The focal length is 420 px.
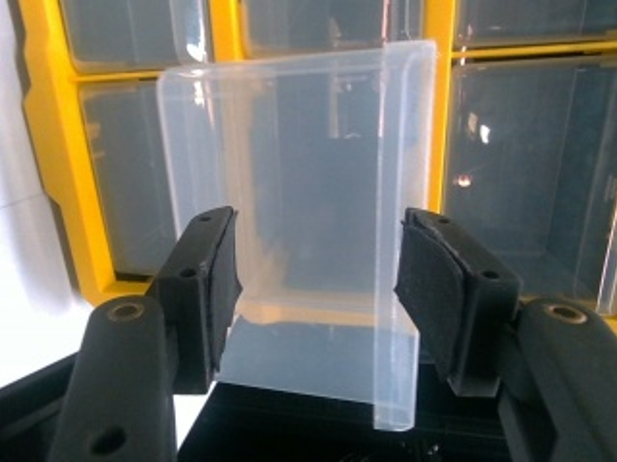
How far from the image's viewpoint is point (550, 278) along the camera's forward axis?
238 mm

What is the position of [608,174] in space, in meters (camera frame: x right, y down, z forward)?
(0.138, -0.026, 0.201)

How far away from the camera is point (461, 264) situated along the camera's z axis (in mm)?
83

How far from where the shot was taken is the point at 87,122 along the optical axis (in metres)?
0.221

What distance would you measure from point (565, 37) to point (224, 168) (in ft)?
0.526

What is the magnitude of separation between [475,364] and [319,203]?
5.02 inches

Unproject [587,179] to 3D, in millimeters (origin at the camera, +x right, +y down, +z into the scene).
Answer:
(136, -25, 212)

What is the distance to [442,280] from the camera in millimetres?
89

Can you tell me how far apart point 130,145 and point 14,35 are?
3.11 inches

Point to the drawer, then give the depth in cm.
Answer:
(301, 222), 20.4 cm

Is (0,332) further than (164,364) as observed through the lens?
Yes

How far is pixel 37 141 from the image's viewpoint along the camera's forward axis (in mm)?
216

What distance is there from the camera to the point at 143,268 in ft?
0.813

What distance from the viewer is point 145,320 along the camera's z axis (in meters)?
0.069

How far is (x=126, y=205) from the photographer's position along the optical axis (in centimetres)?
23.7

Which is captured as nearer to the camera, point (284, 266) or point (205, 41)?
point (205, 41)

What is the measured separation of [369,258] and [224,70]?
0.356 ft

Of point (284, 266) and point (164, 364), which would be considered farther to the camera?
point (284, 266)
